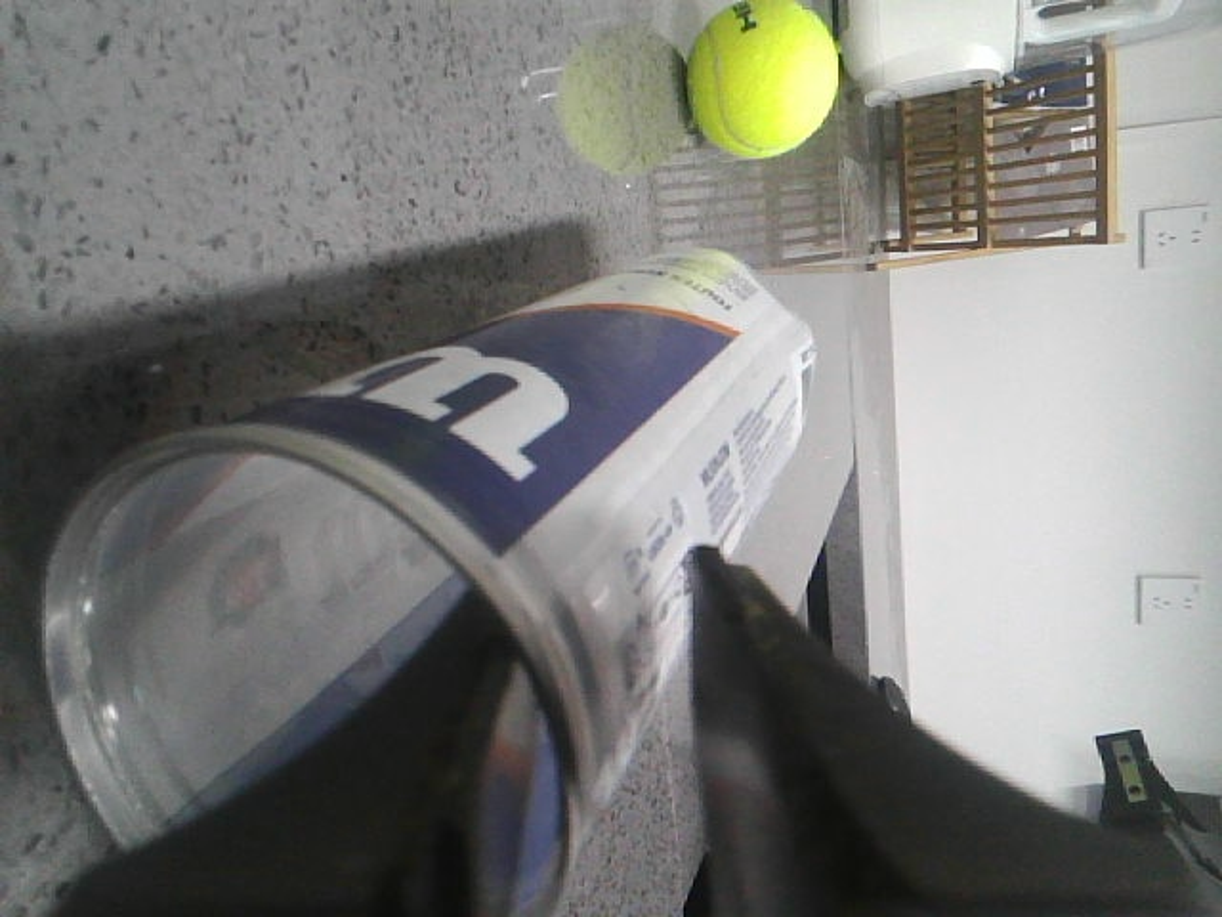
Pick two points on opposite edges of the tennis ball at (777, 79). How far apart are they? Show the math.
Real span ≈ 6.4 cm
Opposite edges: (688, 79), (837, 79)
Apparent span = 837 − 688 = 149 px
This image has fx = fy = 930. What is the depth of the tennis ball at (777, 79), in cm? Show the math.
Depth = focal length × real span ÷ apparent span = 930 × 6.4 ÷ 149 = 39.9 cm
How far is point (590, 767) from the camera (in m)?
0.103
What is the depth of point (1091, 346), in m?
1.383
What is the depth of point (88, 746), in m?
0.125
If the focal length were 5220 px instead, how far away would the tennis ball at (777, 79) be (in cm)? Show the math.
Depth = focal length × real span ÷ apparent span = 5220 × 6.4 ÷ 149 = 224.2 cm
